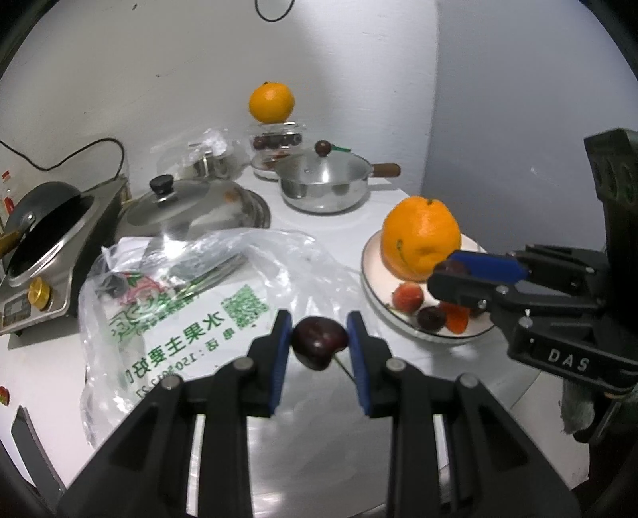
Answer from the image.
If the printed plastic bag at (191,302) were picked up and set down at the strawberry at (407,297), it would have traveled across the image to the right.
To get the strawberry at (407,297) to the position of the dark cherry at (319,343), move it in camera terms 8.5 centimetres to the left, 0.0 centimetres down and 11.7 centimetres back.
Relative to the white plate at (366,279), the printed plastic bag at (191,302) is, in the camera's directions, 20.0 centimetres to the left, 3.2 centimetres down and 2.0 centimetres forward.
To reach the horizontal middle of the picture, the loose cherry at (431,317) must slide left.
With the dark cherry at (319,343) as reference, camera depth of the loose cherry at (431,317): farther.
